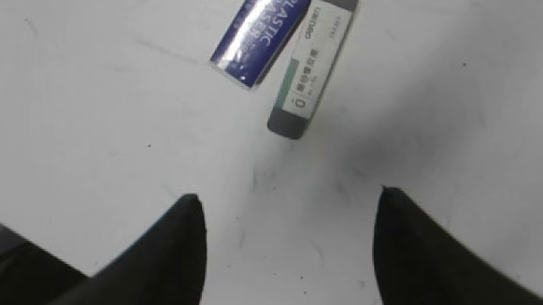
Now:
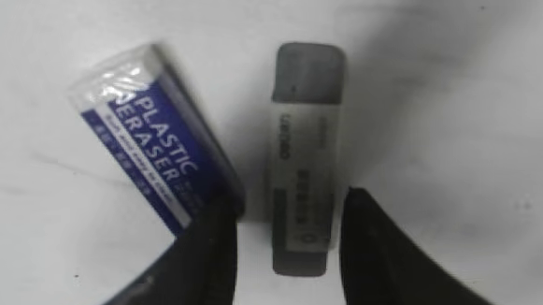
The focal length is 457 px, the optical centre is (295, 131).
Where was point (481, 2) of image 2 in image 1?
out of view
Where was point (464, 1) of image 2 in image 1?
out of view
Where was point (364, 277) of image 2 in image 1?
on the gripper
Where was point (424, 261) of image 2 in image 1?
on the gripper
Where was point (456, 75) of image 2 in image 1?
out of view
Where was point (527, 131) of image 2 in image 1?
out of view
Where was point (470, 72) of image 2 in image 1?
out of view
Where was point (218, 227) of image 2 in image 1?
on the gripper
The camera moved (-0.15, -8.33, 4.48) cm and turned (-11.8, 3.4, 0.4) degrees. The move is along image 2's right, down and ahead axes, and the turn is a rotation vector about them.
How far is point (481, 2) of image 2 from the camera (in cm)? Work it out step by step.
Same point in image 1: out of view, so can't triangulate
Estimated depth ≈ 9.4 cm
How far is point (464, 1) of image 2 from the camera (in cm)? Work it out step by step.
Same point in image 1: out of view, so can't triangulate
Estimated depth ≈ 9.4 cm
